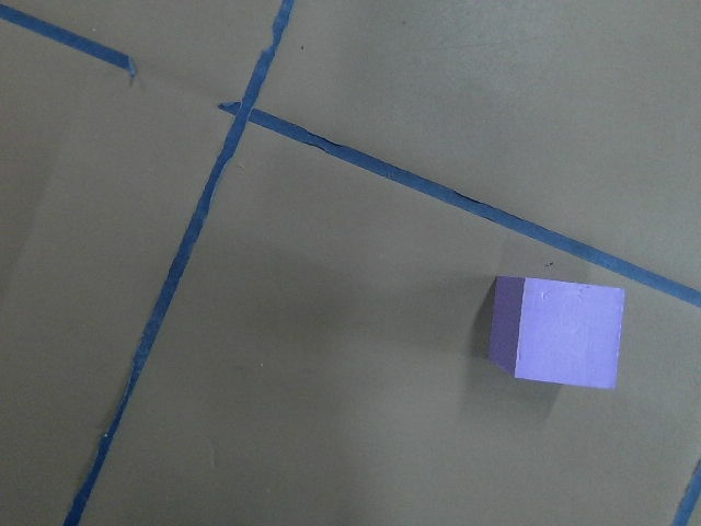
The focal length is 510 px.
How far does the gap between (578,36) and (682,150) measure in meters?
0.11

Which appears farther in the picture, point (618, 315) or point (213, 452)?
point (213, 452)

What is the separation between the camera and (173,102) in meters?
0.36

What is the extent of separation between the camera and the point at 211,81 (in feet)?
1.17

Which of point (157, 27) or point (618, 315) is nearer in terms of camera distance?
point (618, 315)

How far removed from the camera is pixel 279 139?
35.7cm

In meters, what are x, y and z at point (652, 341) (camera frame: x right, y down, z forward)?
(0.211, 0.056, 0.355)

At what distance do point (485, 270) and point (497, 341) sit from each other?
5.1 cm

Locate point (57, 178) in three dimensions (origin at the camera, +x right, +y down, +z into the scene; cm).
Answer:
(-21.0, -5.9, 36.0)

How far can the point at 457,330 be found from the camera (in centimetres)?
35.7

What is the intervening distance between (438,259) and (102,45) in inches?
11.11

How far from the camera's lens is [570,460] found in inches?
14.03

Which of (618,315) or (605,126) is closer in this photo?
(618,315)

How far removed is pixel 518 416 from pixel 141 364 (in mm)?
269

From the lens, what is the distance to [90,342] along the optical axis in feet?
1.18

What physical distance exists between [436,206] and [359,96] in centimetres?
9.4

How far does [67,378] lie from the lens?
360 mm

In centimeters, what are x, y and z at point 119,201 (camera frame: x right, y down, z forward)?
(-16.5, -4.3, 35.9)

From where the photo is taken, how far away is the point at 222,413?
0.36 meters

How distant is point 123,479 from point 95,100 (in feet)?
0.89

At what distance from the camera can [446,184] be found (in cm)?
35.6
